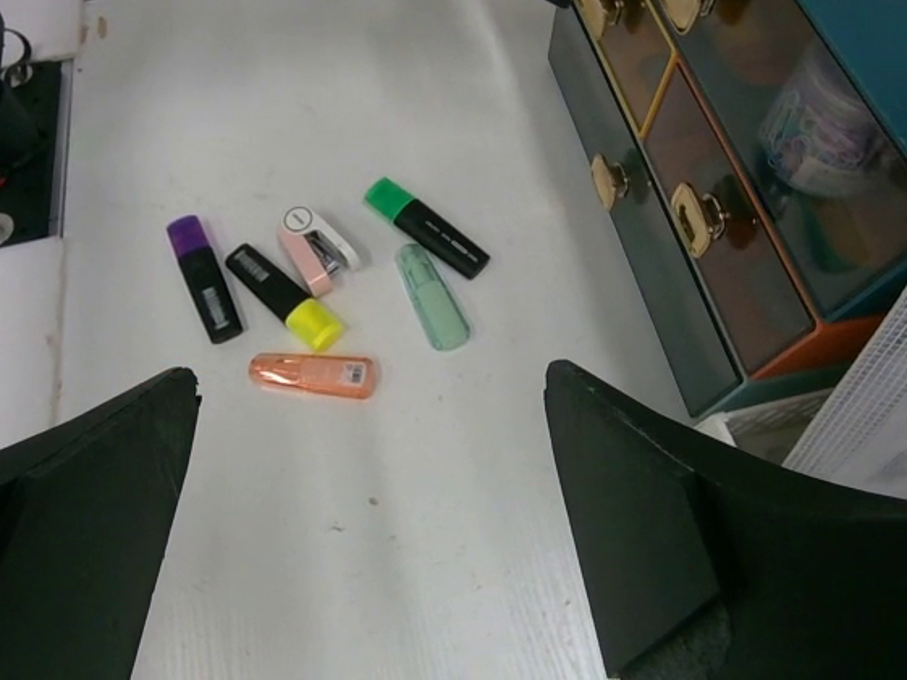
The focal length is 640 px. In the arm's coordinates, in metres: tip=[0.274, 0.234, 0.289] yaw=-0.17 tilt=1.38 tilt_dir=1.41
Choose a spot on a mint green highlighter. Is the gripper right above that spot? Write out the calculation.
Mint green highlighter: pixel (432, 298)
Where the gripper would land: (399, 544)
Gap right in the image ≈ 0.026 m
Gap up in the image ≈ 0.158 m
Image right, in the arm's axes = (cos(yaw), sin(yaw)) = (cos(-0.17), sin(-0.17)) = (0.986, -0.169)
Image up, in the arm's axes = (-sin(yaw), cos(yaw)) = (0.169, 0.986)
Move = gap right · image right + gap up · image up = 0.026 · (0.986, -0.169) + 0.158 · (0.169, 0.986) = (0.052, 0.151) m
Target = tip + move = (0.274, 0.234) + (0.052, 0.151) = (0.326, 0.385) m
Length of the move = √(0.052² + 0.151²) = 0.160 m
Lined up (within 0.02 m)? 0.160 ≥ 0.02, so no
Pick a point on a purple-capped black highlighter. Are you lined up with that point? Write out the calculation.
Purple-capped black highlighter: pixel (202, 278)
Where the gripper would land: (399, 544)
Gap right in the image ≈ -0.137 m
Gap up in the image ≈ 0.179 m
Image right, in the arm's axes = (cos(yaw), sin(yaw)) = (cos(-0.17), sin(-0.17)) = (0.986, -0.169)
Image up, in the arm's axes = (-sin(yaw), cos(yaw)) = (0.169, 0.986)
Move = gap right · image right + gap up · image up = -0.137 · (0.986, -0.169) + 0.179 · (0.169, 0.986) = (-0.105, 0.200) m
Target = tip + move = (0.274, 0.234) + (-0.105, 0.200) = (0.169, 0.434) m
Length of the move = √((-0.105)² + 0.200²) = 0.226 m
Lined up (within 0.02 m)? 0.226 ≥ 0.02, so no
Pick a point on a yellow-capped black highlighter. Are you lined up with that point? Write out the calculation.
Yellow-capped black highlighter: pixel (282, 296)
Where the gripper would land: (399, 544)
Gap right in the image ≈ -0.079 m
Gap up in the image ≈ 0.163 m
Image right, in the arm's axes = (cos(yaw), sin(yaw)) = (cos(-0.17), sin(-0.17)) = (0.986, -0.169)
Image up, in the arm's axes = (-sin(yaw), cos(yaw)) = (0.169, 0.986)
Move = gap right · image right + gap up · image up = -0.079 · (0.986, -0.169) + 0.163 · (0.169, 0.986) = (-0.050, 0.174) m
Target = tip + move = (0.274, 0.234) + (-0.050, 0.174) = (0.224, 0.408) m
Length of the move = √((-0.050)² + 0.174²) = 0.181 m
Lined up (within 0.02 m)? 0.181 ≥ 0.02, so no
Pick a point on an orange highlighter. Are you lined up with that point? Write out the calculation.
Orange highlighter: pixel (312, 375)
Where the gripper would land: (399, 544)
Gap right in the image ≈ -0.054 m
Gap up in the image ≈ 0.104 m
Image right, in the arm's axes = (cos(yaw), sin(yaw)) = (cos(-0.17), sin(-0.17)) = (0.986, -0.169)
Image up, in the arm's axes = (-sin(yaw), cos(yaw)) = (0.169, 0.986)
Move = gap right · image right + gap up · image up = -0.054 · (0.986, -0.169) + 0.104 · (0.169, 0.986) = (-0.036, 0.112) m
Target = tip + move = (0.274, 0.234) + (-0.036, 0.112) = (0.238, 0.346) m
Length of the move = √((-0.036)² + 0.112²) = 0.118 m
Lined up (within 0.02 m)? 0.118 ≥ 0.02, so no
